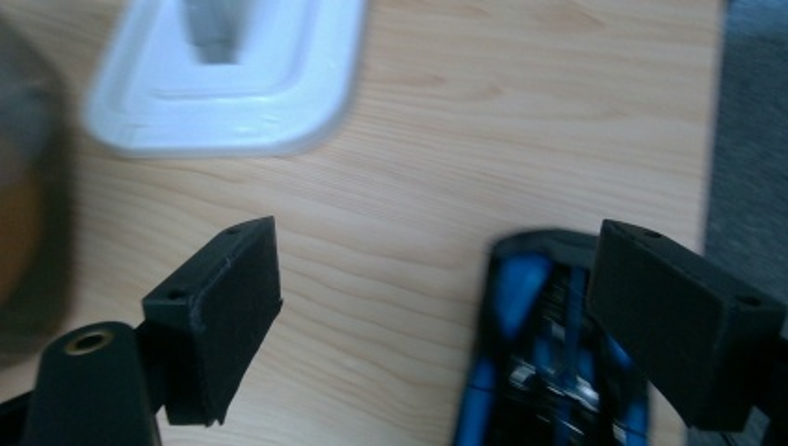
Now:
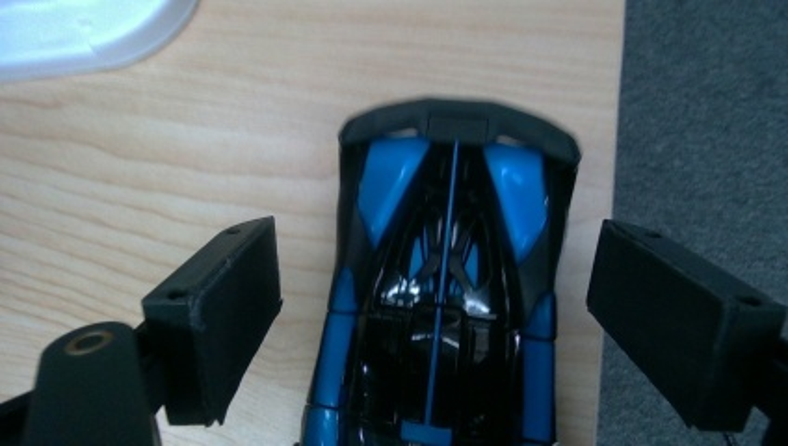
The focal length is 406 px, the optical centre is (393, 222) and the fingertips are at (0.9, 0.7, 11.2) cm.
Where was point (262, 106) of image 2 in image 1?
[403, 201]
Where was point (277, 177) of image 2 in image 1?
[413, 263]
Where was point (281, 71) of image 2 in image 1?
[419, 173]
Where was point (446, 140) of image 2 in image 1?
[566, 262]
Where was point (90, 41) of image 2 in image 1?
[275, 136]
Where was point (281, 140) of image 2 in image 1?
[417, 231]
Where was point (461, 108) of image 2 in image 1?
[580, 239]
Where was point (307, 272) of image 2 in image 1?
[436, 345]
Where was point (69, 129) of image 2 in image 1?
[248, 201]
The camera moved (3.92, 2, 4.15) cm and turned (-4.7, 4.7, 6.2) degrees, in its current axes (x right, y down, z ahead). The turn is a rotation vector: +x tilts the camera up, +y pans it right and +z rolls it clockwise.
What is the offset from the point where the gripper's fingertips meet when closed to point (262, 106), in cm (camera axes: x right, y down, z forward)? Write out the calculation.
In image 1: (403, 201)
Lens distortion: small
With the camera's turn undone = (403, 201) rotated by (4.7, -4.7, -6.2) degrees = (365, 168)
Parallax in x = 365 - 262 = 103 px
Pixels from centre = 365 - 393 = -28 px
Depth = (focal length * move right - pixels from centre * move ahead) / parallax = (406 * 3.92 - (-28) * 4.15) / 103 = (1591.52 - (-116.2)) / 103 = 1707.72 / 103 = 16.6 cm
Right of the camera = (x - centre x) * depth / focal length = (262 - 393) * 16.6 / 406 = -5.4 cm
Down from the camera = (y - centre y) * depth / focal length = (106 - 222) * 16.6 / 406 = -4.7 cm
From the fingertips = (right, down, depth) - fingertips = (-5.4, -4.7, 16.6) - (0.9, 0.7, 11.2) = (-6.3, -5.4, 5.4) cm
Would closing now pinch that exact spot? no
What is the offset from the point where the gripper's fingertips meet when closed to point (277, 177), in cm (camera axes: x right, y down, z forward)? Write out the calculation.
In image 1: (413, 263)
Lens distortion: small
With the camera's turn undone = (413, 263) rotated by (4.7, -4.7, -6.2) degrees = (382, 229)
Parallax in x = 382 - 277 = 105 px
Pixels from centre = 382 - 393 = -11 px
Depth = (focal length * move right - pixels from centre * move ahead) / parallax = (406 * 3.92 - (-11) * 4.15) / 105 = (1591.52 - (-45.65)) / 105 = 1637.17 / 105 = 15.6 cm
Right of the camera = (x - centre x) * depth / focal length = (277 - 393) * 15.6 / 406 = -4.5 cm
Down from the camera = (y - centre y) * depth / focal length = (177 - 222) * 15.6 / 406 = -1.7 cm
From the fingertips = (right, down, depth) - fingertips = (-4.5, -1.7, 15.6) - (0.9, 0.7, 11.2) = (-5.4, -2.4, 4.4) cm
Would closing now pinch that exact spot? no
